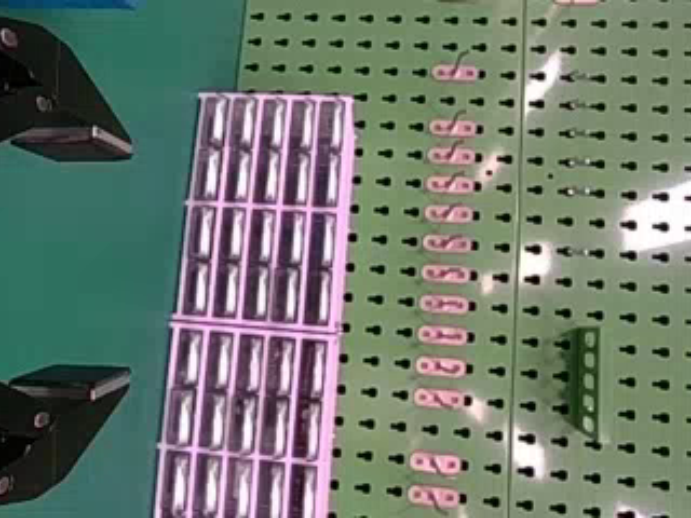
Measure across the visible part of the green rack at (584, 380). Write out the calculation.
Real span ~ 15.2 cm
Edges: (583, 329), (583, 432)
Span in the image = 432 - 329 = 103 px
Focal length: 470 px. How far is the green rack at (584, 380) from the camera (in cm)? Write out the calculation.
Distance from the camera = focal length * real span / span in the image = 470 * 15.2 / 103 = 69.4 cm
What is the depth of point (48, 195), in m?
0.385
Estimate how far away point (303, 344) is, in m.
0.615
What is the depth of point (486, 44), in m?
0.801
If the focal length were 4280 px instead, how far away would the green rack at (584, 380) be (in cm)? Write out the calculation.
Distance from the camera = focal length * real span / span in the image = 4280 * 15.2 / 103 = 631.6 cm
